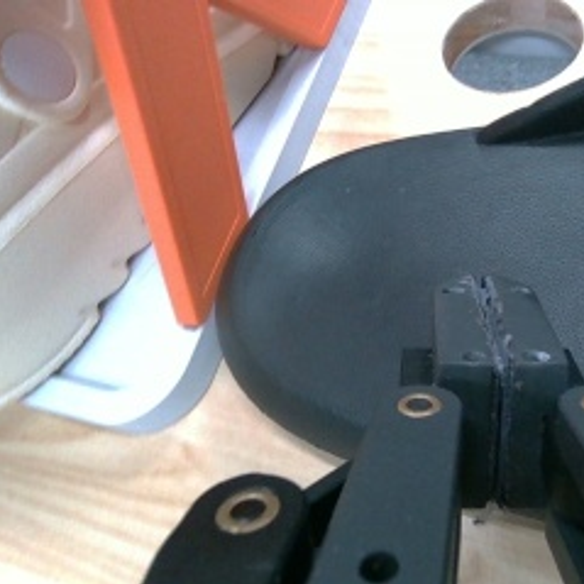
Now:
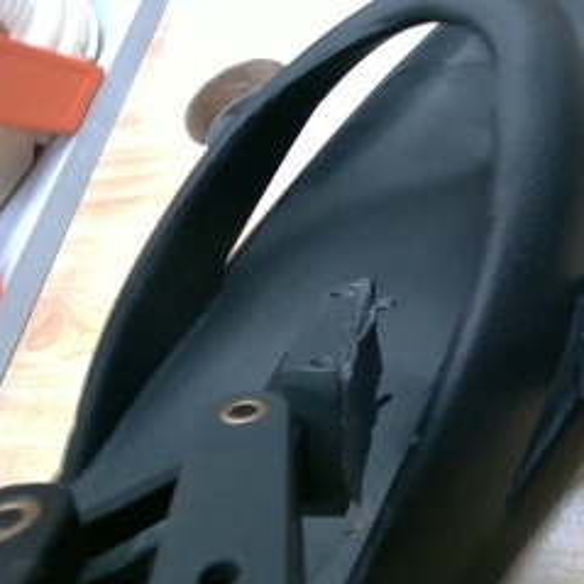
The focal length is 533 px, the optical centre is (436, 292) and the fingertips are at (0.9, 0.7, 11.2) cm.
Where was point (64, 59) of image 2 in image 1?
out of view
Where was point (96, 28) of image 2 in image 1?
out of view
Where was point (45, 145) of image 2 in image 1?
[285, 58]
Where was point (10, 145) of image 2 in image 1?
[257, 53]
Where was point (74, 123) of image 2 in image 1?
[326, 36]
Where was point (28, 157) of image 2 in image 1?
[267, 69]
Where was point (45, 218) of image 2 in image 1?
[297, 129]
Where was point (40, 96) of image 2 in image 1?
[301, 0]
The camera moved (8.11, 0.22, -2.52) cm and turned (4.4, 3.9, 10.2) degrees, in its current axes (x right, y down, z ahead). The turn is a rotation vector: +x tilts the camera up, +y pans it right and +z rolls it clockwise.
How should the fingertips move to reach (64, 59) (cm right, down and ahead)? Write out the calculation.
Same point in image 1: out of view, so can't triangulate
Depth ≈ 21.3 cm
Right of the camera ≈ -15.0 cm
Down from the camera ≈ -9.4 cm
From the fingertips = (right, down, depth) − fingertips = (-15.0, -9.4, 21.3) − (0.9, 0.7, 11.2) = (-15.9, -10.1, 10.1) cm
Is that point where the fingertips would close? no
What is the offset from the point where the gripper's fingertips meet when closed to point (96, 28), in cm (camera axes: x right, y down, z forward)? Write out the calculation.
Same point in image 1: out of view, so can't triangulate
Depth ≈ 24.6 cm
Right of the camera ≈ -15.9 cm
Down from the camera ≈ -12.4 cm
From the fingertips = (right, down, depth) − fingertips = (-15.9, -12.4, 24.6) − (0.9, 0.7, 11.2) = (-16.8, -13.1, 13.4) cm
Is that point where the fingertips would close? no
